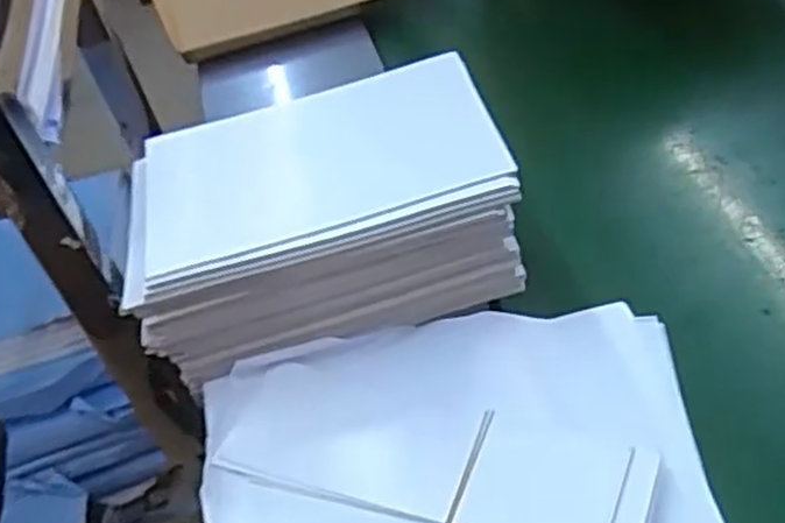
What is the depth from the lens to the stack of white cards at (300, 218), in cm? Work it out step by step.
Opposite edges: (125, 278), (518, 164)
True span parallel to the image plane ≈ 37.3 cm
Apparent span = √((518 - 125)² + (278 - 164)²) = 409 px
Focal length ≈ 860 px
Distance from the camera = focal length × true span / apparent span = 860 × 37.3 / 409 = 78.4 cm
